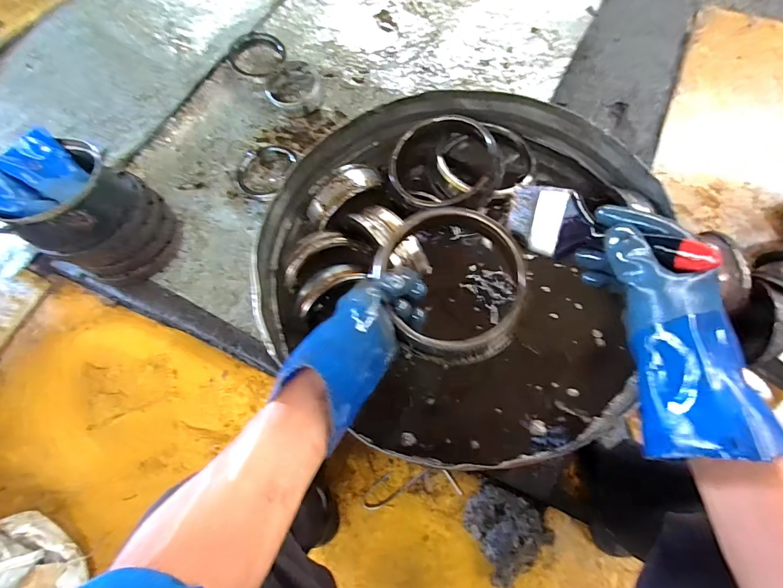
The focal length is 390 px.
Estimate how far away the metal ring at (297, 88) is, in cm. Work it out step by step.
Edge pixels: (263, 88), (322, 88)
Physical size parallel to the image plane: about 18.5 cm
Size in pixels = 322 - 263 = 59 px
Depth = focal length * physical size / size in pixels = 390 * 18.5 / 59 = 122.3 cm
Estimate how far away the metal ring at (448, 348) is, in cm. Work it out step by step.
Edge pixels: (448, 207), (449, 365)
Physical size parallel to the image plane: about 17.6 cm
Size in pixels = sqrt((449 - 448)^2 + (365 - 207)^2) = 158 px
Depth = focal length * physical size / size in pixels = 390 * 17.6 / 158 = 43.4 cm
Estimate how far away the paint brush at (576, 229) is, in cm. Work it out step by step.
Edge pixels: (508, 209), (722, 262)
Physical size parallel to the image plane: about 21.5 cm
Size in pixels = sqrt((722 - 508)^2 + (262 - 209)^2) = 220 px
Depth = focal length * physical size / size in pixels = 390 * 21.5 / 220 = 38.1 cm
